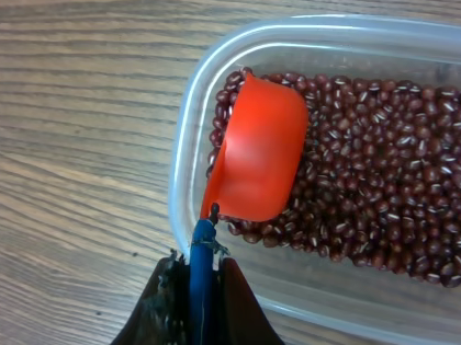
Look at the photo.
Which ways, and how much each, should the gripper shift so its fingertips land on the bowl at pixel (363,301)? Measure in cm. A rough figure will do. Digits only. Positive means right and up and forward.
9, -9, 8
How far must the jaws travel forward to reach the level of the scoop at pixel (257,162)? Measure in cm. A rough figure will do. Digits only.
6
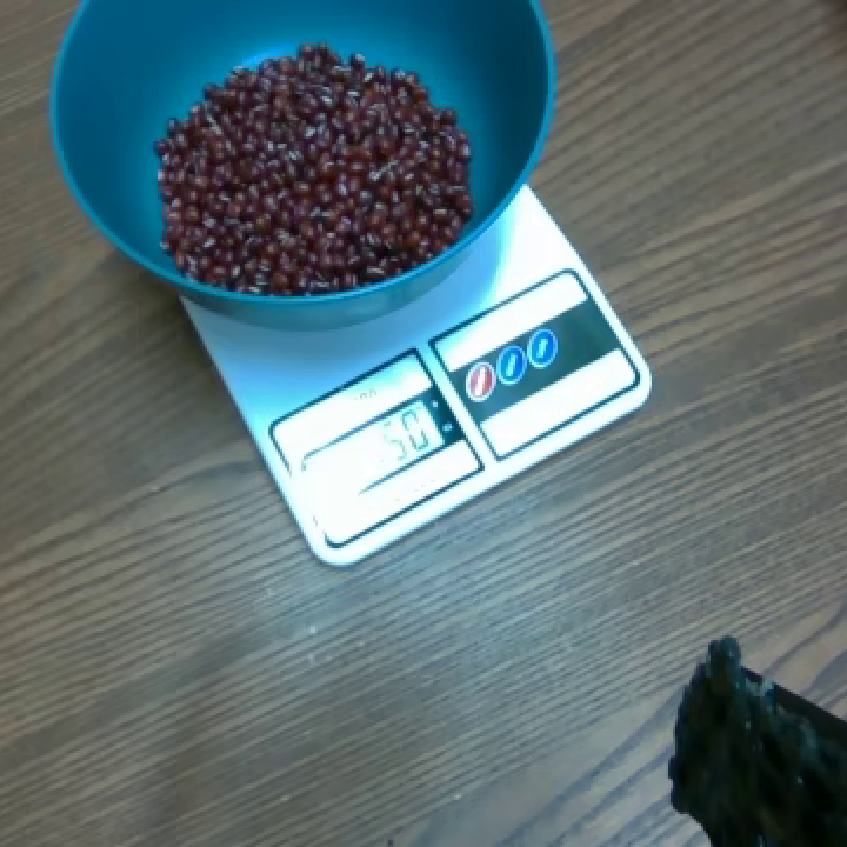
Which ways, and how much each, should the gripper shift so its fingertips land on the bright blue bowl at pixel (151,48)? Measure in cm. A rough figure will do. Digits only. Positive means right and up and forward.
-7, 7, 26
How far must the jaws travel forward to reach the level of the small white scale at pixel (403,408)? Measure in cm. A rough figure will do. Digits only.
21
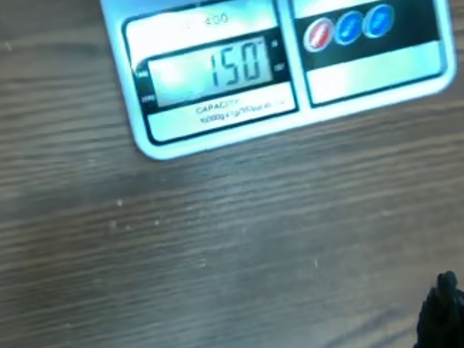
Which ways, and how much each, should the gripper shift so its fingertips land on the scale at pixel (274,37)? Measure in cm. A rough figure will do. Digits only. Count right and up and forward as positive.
3, 2, 13
